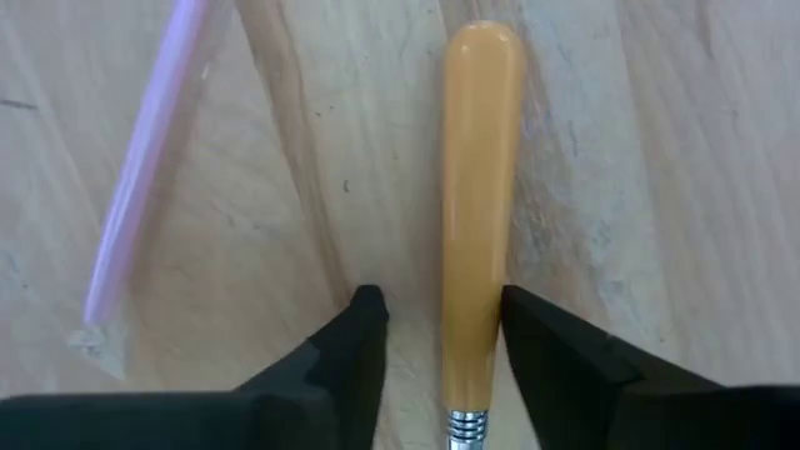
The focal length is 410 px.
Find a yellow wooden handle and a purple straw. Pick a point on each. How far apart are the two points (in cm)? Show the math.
Yellow wooden handle: pixel (484, 66), depth ≈ 8.2 cm
Purple straw: pixel (159, 100), depth ≈ 8.2 cm
Difference in the image plane ≈ 6.7 cm
Depth difference = 8.2 − 8.2 = 0.0 cm
Total distance = √(difference in the image plane² + depth difference²) = √(6.7² + 0.0²) = 6.7 cm
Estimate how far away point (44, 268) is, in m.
0.084
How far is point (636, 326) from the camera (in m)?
0.113
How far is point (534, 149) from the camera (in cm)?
9.8
